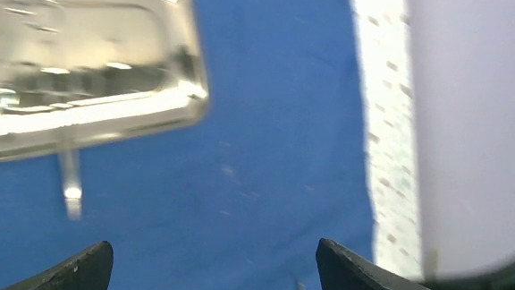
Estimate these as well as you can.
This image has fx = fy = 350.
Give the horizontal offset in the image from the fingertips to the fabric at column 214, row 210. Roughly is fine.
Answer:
15 mm left
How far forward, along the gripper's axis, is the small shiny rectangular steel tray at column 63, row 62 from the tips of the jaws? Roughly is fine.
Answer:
212 mm
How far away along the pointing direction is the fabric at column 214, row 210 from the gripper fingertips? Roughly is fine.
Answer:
175 mm
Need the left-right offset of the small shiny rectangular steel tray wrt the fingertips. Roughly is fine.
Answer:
145 mm left
